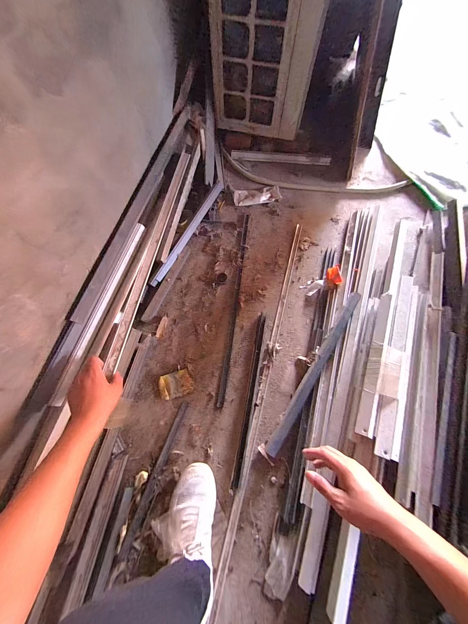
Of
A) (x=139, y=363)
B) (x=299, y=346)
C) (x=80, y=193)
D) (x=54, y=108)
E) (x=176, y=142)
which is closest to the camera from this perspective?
(x=54, y=108)

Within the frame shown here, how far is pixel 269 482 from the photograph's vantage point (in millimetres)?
576

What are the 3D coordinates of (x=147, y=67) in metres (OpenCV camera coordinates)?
(-0.234, -0.662, 0.614)

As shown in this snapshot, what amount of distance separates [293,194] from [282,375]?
2.375 ft

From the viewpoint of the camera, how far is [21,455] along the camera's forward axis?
49.3 cm

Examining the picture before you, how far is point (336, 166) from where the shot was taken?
3.228 ft

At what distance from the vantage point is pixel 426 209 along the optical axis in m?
0.941

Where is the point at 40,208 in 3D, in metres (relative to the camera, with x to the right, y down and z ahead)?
(-0.356, -0.190, 0.417)

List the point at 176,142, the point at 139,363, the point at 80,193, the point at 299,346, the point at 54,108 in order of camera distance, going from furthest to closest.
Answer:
the point at 176,142 > the point at 299,346 > the point at 139,363 > the point at 80,193 > the point at 54,108

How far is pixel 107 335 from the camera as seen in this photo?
60.4 cm

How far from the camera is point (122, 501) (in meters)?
0.550

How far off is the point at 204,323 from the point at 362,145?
3.673 feet

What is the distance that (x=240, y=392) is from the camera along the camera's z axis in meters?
0.649

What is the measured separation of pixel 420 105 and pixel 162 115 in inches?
55.87

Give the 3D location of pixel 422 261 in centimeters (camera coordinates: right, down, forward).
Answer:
(69.4, -18.7, 83.5)

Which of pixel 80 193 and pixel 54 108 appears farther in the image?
pixel 80 193

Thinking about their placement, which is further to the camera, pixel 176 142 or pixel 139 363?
pixel 176 142

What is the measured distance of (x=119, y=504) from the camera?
548 mm

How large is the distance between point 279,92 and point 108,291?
0.883m

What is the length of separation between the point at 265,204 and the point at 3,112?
74.9 cm

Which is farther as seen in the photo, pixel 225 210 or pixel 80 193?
pixel 225 210

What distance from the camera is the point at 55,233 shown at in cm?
46.0

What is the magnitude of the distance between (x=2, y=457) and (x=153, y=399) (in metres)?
0.303
